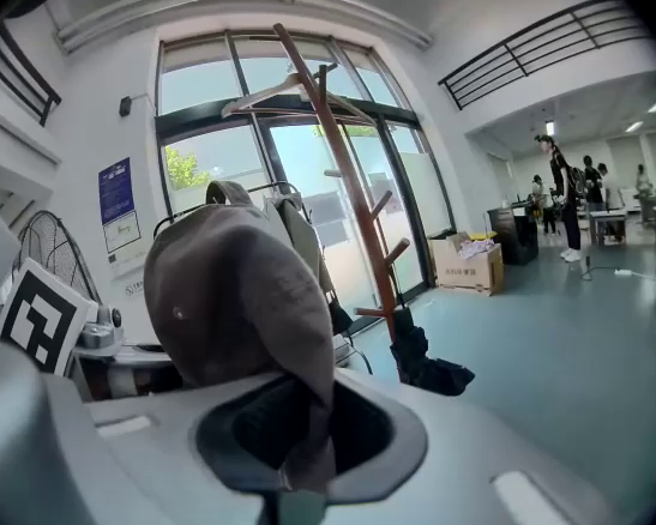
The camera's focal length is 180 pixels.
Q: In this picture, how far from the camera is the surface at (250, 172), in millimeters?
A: 1491 mm
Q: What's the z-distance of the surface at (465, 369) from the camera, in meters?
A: 0.286 m
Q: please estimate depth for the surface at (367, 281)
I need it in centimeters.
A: 196.4 cm
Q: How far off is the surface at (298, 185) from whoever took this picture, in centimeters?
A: 165.3 cm
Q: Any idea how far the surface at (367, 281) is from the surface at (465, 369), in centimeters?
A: 168.5 cm
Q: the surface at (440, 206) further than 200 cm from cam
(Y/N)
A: Y
